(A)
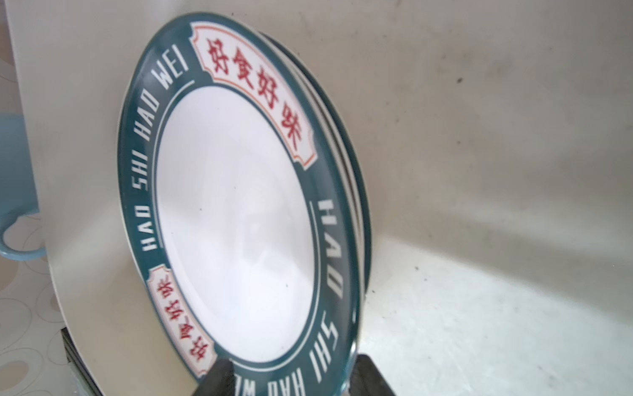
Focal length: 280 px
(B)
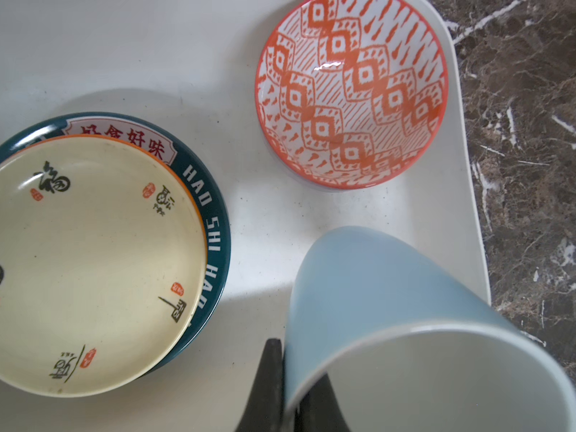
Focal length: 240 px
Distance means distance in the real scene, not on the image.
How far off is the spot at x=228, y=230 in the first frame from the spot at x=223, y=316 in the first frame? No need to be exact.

5 centimeters

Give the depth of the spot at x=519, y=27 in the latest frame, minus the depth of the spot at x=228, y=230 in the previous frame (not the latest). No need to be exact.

12 centimeters

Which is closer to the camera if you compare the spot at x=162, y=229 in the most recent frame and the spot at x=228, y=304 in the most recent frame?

The spot at x=162, y=229 in the most recent frame

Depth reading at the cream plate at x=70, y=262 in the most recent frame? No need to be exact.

17 centimeters

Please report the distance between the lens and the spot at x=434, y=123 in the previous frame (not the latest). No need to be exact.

11 centimeters

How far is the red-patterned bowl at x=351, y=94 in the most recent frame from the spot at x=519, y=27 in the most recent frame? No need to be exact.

24 centimeters

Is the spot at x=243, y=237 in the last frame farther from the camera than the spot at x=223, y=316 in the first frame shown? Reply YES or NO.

YES

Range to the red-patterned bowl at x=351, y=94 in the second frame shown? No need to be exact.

19 centimeters

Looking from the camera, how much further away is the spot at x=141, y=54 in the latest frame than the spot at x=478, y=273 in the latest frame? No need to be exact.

5 centimeters

